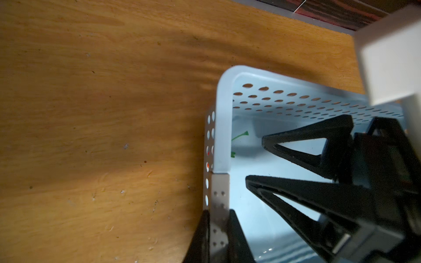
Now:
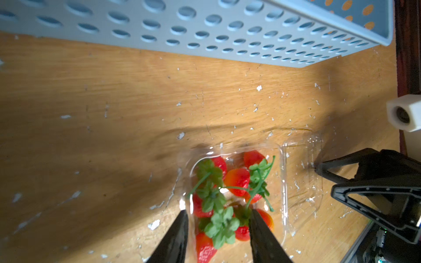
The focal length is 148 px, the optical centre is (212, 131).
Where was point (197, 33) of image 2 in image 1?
out of view
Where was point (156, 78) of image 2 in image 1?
out of view
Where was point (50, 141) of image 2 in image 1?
out of view
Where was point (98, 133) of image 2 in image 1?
out of view
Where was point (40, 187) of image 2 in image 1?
out of view
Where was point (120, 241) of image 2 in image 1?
out of view
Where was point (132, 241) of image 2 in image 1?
out of view
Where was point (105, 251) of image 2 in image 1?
out of view
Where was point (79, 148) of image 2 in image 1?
out of view
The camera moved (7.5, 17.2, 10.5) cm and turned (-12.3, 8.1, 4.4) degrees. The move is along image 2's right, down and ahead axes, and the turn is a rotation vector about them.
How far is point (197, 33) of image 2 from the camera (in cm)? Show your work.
Match in image 1: out of view, so can't triangulate
Depth by eye ≈ 9.3 cm
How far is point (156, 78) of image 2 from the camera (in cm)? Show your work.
Match in image 1: out of view, so can't triangulate
Depth by eye ≈ 11.7 cm
